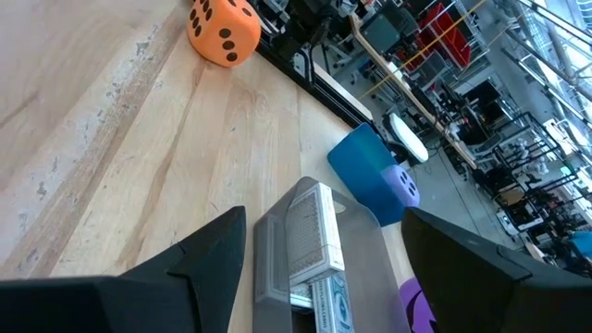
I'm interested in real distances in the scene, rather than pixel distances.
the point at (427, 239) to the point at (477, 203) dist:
5495 mm.
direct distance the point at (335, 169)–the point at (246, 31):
269 mm.
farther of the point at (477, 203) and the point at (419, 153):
The point at (477, 203).
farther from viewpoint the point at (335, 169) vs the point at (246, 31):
The point at (335, 169).
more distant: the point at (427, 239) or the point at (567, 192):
The point at (567, 192).
